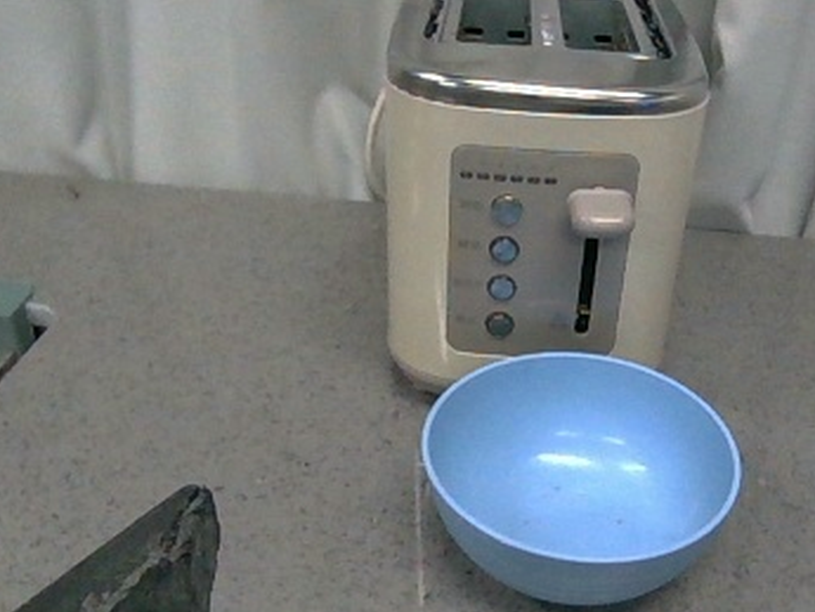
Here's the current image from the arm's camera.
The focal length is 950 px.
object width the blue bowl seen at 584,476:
132 mm.
